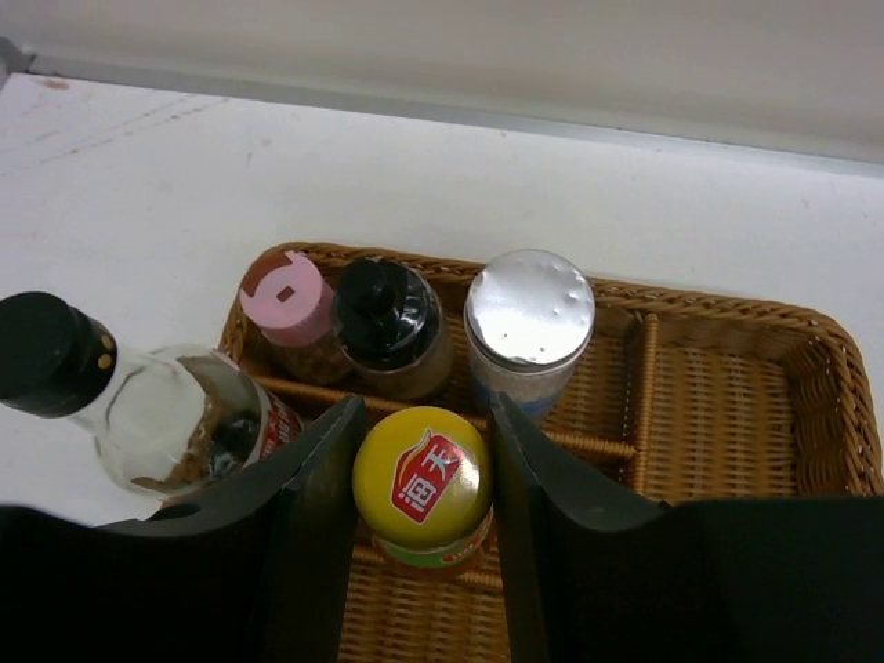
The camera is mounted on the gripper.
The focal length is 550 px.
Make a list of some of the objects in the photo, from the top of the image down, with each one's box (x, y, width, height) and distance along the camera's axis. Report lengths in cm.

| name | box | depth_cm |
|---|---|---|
| brown wicker basket | [221, 243, 662, 420] | 37.1 |
| silver-lidded jar | [464, 250, 131, 170] | 24.2 |
| pink-capped bottle | [239, 251, 112, 134] | 30.0 |
| black-capped bottle | [334, 258, 119, 143] | 28.3 |
| black-capped bottle | [0, 293, 302, 204] | 19.6 |

